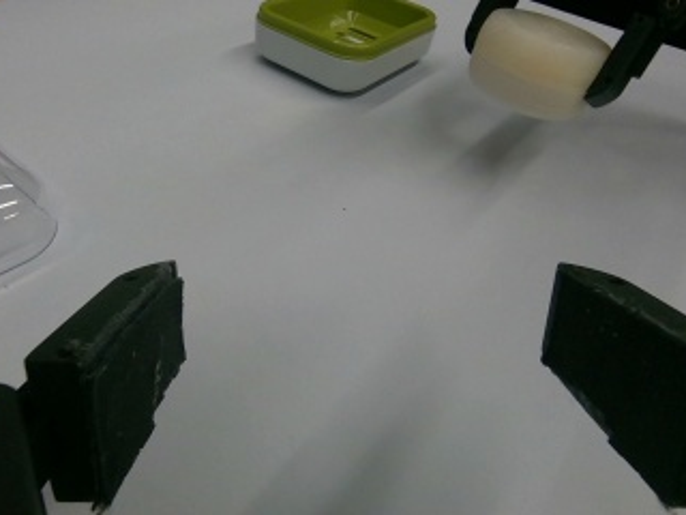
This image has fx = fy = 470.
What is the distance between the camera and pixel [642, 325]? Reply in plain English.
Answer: The camera is 77 millimetres from pixel [642, 325].
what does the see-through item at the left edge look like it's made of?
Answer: clear plastic
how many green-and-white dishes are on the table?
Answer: one
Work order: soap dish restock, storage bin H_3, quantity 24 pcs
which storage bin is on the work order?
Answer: H_3
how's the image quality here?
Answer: It's a bit soft and grainy, with dim, greyish lighting.
